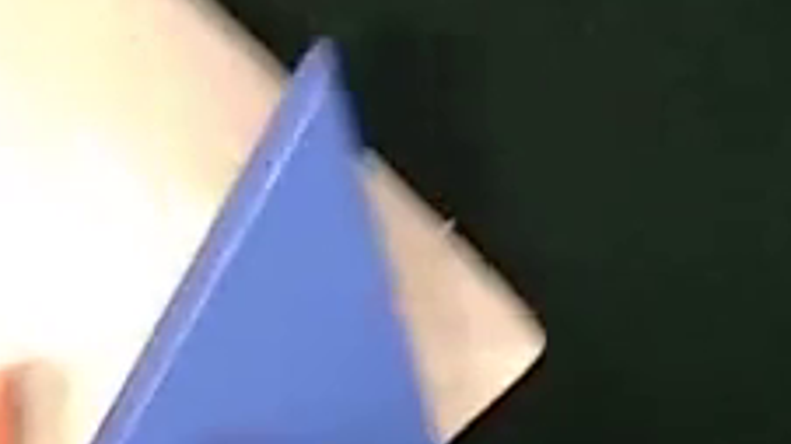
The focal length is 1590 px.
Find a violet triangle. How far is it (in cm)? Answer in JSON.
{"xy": [278, 375], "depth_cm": 13.4}
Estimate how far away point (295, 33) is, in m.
0.137
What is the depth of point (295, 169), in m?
0.127
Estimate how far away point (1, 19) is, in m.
0.134
